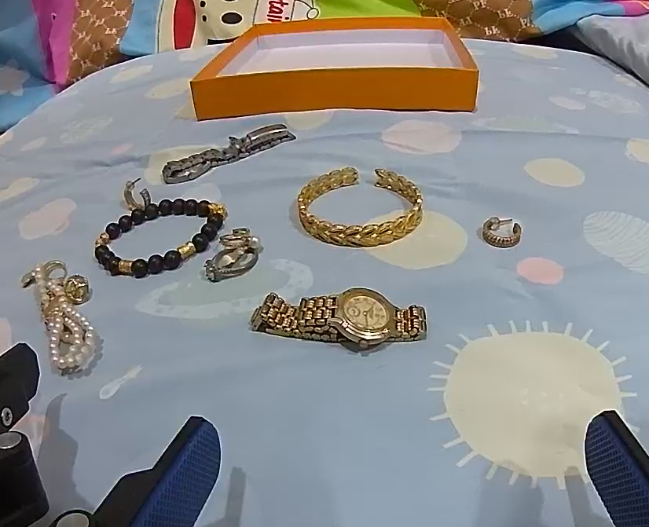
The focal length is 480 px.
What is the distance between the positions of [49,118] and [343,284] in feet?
1.347

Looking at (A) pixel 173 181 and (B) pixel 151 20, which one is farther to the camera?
(B) pixel 151 20

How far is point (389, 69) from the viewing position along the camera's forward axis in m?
0.313

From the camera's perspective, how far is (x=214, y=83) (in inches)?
12.94

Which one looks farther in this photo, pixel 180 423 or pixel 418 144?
pixel 418 144

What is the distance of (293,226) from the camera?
0.751 feet

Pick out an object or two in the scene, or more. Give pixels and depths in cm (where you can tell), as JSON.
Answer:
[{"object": "gold watch", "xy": [341, 319], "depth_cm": 16.8}, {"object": "small ring", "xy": [500, 232]}, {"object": "black bead bracelet", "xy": [159, 239]}, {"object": "gold cuff bracelet", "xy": [359, 219]}, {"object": "silver watch band", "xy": [225, 154]}, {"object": "empty orange box", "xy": [335, 70], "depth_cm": 31.6}]

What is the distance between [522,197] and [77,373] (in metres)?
0.220

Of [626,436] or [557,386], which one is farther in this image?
[557,386]

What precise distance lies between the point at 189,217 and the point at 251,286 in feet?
0.235

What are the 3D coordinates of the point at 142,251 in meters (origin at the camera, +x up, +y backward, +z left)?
(0.007, -0.230, 0.090)

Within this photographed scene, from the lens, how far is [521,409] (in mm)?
139

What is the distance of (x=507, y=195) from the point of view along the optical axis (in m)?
0.234

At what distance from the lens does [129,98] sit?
1.395 ft

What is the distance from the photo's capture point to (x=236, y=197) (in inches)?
10.05

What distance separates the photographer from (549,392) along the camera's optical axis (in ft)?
0.468

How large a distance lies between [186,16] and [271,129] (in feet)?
1.305

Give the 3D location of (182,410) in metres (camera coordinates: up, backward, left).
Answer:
(-0.048, -0.155, 0.049)
